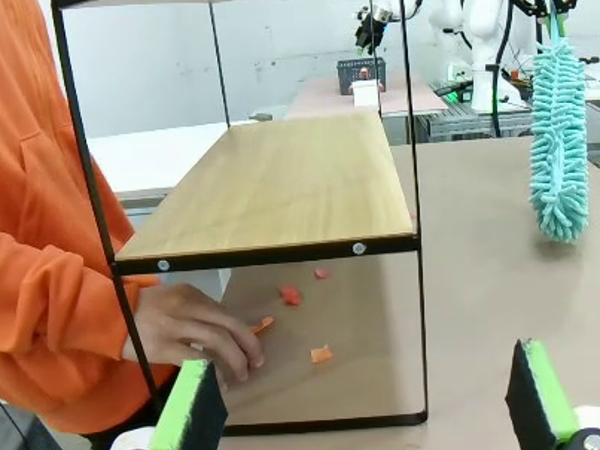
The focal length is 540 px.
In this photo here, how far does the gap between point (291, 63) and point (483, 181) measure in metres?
2.909

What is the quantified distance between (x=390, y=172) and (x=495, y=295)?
7.88 inches

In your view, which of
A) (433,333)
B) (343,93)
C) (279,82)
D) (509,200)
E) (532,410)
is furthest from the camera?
(279,82)

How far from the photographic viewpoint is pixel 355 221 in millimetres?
354

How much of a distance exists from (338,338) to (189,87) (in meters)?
3.408

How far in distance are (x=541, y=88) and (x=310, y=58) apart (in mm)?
3051

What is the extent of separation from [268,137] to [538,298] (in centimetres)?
34.8

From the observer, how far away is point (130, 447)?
0.108 meters

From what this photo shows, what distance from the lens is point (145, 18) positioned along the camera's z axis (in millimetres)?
2882

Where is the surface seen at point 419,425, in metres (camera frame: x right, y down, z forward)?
(0.090, 0.154, 0.389)

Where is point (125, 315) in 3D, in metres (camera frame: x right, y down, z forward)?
(-0.123, 0.064, 0.364)

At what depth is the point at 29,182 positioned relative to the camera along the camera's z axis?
0.470 metres

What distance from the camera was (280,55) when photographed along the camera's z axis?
3.541 m

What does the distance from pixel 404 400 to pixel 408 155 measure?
70.2 centimetres

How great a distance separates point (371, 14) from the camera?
6.873ft

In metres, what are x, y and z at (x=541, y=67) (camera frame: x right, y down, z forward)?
(0.325, -0.211, 0.657)

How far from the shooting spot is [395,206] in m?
0.372

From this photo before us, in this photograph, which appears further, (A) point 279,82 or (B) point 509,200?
(A) point 279,82

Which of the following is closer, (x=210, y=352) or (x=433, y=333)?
(x=210, y=352)

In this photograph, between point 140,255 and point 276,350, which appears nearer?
point 140,255

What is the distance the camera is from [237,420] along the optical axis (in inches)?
16.54

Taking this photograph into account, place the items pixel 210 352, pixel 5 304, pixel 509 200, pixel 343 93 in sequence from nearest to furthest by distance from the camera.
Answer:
pixel 5 304 → pixel 210 352 → pixel 509 200 → pixel 343 93

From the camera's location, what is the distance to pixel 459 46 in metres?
2.655
